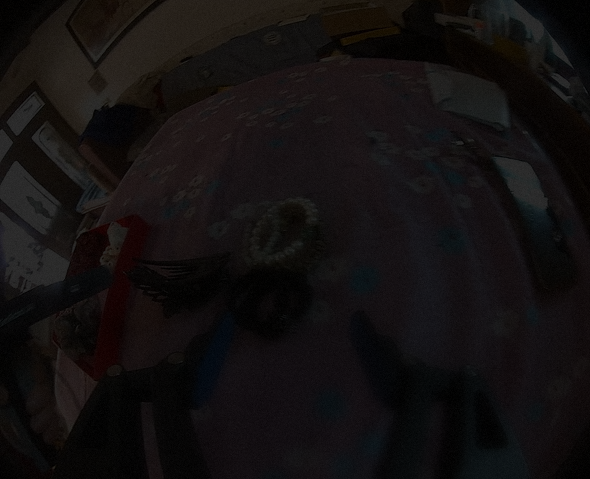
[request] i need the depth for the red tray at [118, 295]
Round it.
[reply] The red tray at [118, 295] sits about 22 centimeters away.
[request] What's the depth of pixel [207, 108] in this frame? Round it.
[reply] Looks like 46 centimeters.
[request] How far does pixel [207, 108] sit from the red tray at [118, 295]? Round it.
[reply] Just about 49 centimeters.
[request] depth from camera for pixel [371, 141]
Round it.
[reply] 23 centimeters from the camera.
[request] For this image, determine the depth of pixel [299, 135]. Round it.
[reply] It's about 27 centimeters away.
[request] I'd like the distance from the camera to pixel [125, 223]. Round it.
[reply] Looks like 27 centimeters.
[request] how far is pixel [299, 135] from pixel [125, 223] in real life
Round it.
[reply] The distance is about 29 centimeters.
